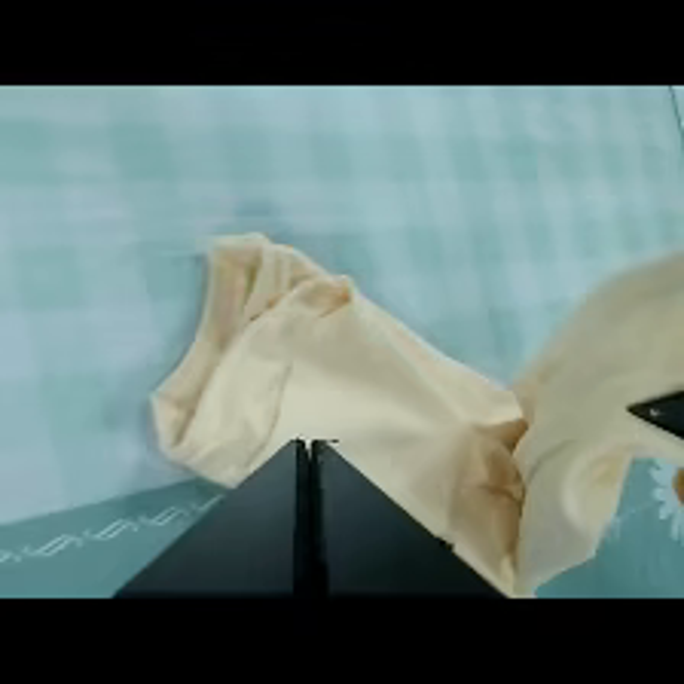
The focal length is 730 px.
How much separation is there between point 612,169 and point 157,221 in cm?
51.6

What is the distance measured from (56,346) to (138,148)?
0.445 ft

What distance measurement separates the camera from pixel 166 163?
0.470 metres

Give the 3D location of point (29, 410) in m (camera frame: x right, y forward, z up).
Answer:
(-0.162, 0.411, -0.032)

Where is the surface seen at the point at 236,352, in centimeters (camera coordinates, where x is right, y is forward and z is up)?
(-5.4, 48.3, 0.1)

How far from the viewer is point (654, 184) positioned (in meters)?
0.805

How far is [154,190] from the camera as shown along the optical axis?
465 millimetres

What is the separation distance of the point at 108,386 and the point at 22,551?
0.337 feet

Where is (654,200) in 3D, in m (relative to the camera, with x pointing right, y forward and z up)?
(0.367, 0.802, 0.168)

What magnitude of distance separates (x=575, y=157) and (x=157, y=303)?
18.68 inches

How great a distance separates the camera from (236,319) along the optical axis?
486mm

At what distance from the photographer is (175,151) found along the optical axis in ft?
1.554

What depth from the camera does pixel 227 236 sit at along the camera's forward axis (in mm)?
491

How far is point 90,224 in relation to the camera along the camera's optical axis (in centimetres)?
43.8

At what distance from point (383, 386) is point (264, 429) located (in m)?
0.102

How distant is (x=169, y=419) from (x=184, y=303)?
7.5 cm

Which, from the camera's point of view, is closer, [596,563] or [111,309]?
[111,309]

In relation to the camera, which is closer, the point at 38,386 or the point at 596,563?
the point at 38,386

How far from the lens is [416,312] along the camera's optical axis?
0.584 m

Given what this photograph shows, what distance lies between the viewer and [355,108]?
56.5 cm
